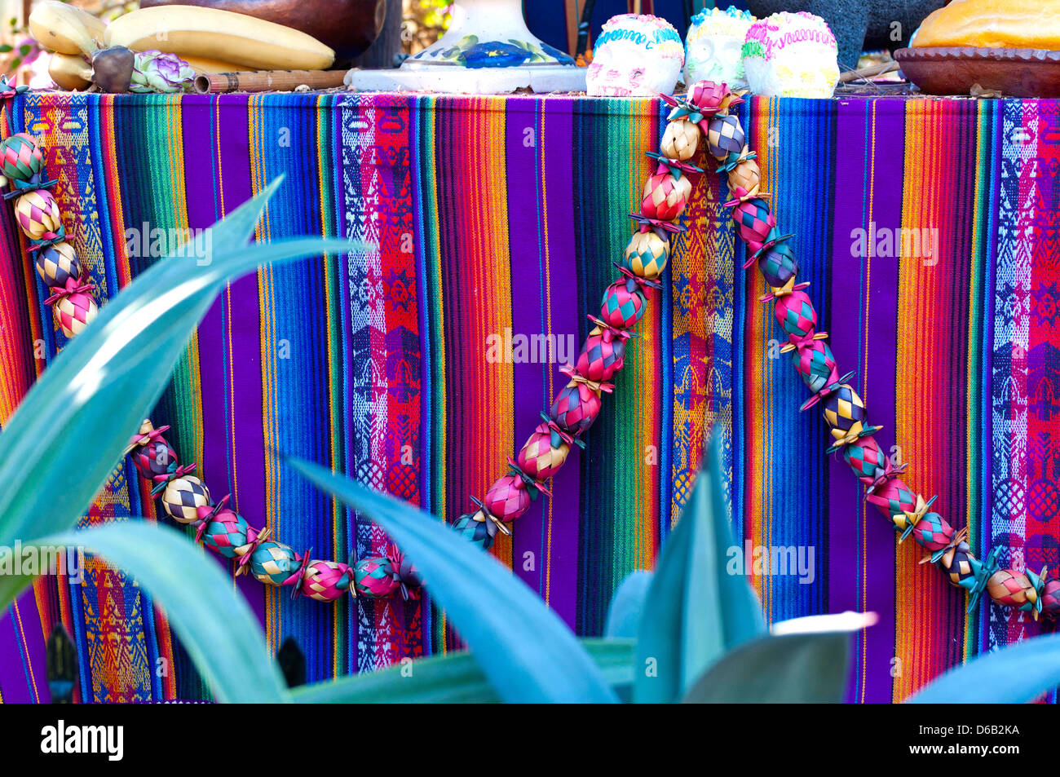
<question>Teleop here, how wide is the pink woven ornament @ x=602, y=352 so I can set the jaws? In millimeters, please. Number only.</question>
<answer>41</answer>
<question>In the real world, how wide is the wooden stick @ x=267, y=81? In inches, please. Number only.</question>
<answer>0.6</answer>
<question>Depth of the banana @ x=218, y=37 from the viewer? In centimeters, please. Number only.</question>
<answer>102.5</answer>
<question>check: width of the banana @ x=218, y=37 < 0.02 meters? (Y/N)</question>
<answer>N</answer>
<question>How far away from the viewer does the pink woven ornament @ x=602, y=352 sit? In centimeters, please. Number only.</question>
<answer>92.8</answer>
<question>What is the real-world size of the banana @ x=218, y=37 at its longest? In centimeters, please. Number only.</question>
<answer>17.7</answer>
